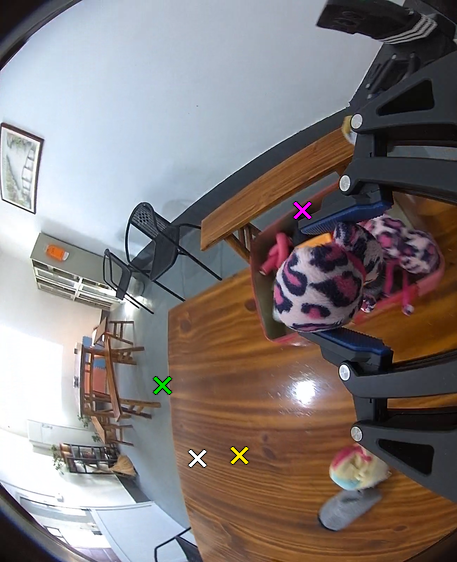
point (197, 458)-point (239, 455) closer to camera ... Point (239, 455)
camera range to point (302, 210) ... 31 cm
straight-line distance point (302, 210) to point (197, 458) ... 56 cm
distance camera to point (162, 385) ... 186 cm
